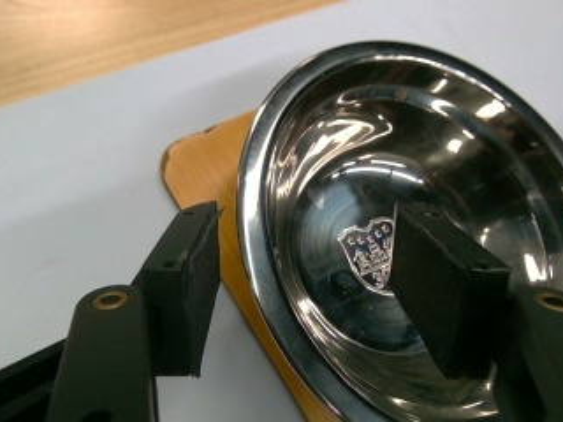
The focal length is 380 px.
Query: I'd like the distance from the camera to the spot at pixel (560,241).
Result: 13.8 cm
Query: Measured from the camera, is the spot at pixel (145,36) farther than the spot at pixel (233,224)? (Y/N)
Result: Y
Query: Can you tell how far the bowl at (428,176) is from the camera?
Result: 16.5 cm
